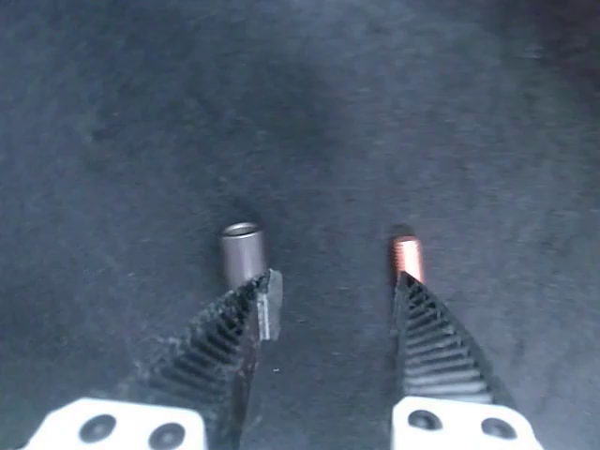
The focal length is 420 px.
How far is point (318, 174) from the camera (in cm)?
17.3
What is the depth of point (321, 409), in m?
0.208
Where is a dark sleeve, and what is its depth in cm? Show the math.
Pixel: (241, 250)
Edges: (222, 257), (264, 251)
Apparent size = √((264 − 222)² + (257 − 251)²) = 42 px
Physical size ≈ 1.8 cm
Distance = focal length × physical size / apparent size = 420 × 1.8 / 42 = 18.0 cm
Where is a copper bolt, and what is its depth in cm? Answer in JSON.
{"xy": [406, 259], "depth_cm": 17.4}
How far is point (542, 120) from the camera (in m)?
0.156
